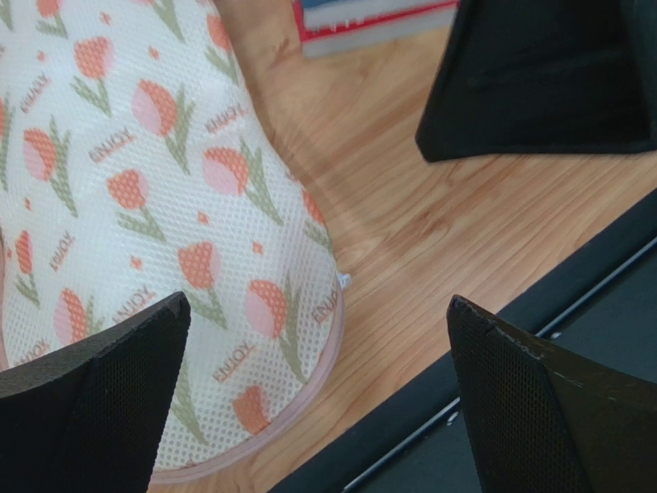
Want the laundry bag located at (89, 139) closer to the image centre? Push it from which side, right or left? Return JSON. -> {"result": "left"}
To drag the laundry bag located at (89, 139) toward the middle of the image, which side of it do you hold, right or left? Return JSON. -> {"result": "right"}
